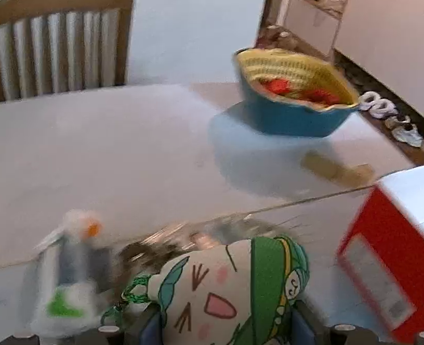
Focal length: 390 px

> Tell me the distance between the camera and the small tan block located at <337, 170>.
approx. 51 centimeters
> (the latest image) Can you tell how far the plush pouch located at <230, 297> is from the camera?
approx. 13 centimeters
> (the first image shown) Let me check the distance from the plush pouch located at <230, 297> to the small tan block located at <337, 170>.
approx. 42 centimeters
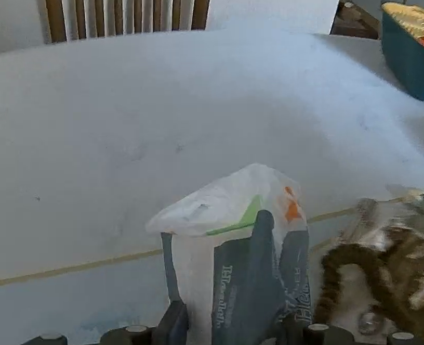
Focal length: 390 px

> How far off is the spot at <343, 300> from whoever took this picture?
approx. 20 centimeters
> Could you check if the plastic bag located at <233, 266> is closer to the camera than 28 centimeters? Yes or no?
yes
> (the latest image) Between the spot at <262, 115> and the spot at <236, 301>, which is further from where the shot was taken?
the spot at <262, 115>
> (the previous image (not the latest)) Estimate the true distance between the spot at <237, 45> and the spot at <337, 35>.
approx. 151 centimeters
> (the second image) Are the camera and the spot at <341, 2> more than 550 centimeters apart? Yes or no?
no
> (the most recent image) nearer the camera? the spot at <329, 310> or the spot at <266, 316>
the spot at <266, 316>
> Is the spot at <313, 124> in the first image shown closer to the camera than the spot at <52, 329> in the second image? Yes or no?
no
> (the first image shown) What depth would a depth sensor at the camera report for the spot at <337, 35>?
approx. 261 centimeters
